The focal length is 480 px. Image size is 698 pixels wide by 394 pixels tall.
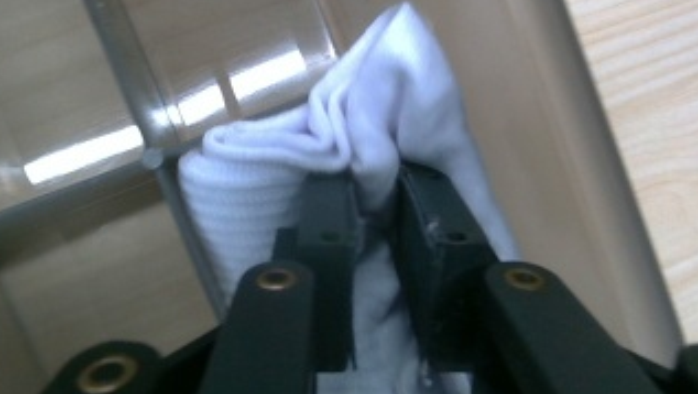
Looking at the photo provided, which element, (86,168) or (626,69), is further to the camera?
(626,69)

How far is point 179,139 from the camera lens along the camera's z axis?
5.29 inches

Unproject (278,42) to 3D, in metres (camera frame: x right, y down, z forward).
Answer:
(-0.021, -0.046, 0.140)

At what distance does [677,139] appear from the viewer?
0.568ft

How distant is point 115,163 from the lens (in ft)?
0.43

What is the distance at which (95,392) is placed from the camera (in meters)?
0.05

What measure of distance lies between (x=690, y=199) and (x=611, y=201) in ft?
0.42

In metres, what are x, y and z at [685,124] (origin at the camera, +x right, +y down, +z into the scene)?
(0.120, -0.026, 0.174)

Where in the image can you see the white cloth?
[346, 144]

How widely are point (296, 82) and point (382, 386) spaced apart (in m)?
0.09

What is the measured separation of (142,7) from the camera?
130 millimetres

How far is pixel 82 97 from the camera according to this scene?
12.9cm

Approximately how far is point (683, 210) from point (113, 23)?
198 millimetres

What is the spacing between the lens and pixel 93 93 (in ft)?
0.42

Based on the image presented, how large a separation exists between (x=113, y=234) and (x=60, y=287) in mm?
20

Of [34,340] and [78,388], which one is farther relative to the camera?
[34,340]

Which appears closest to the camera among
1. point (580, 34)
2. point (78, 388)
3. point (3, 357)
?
point (78, 388)

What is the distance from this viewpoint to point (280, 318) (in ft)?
0.21
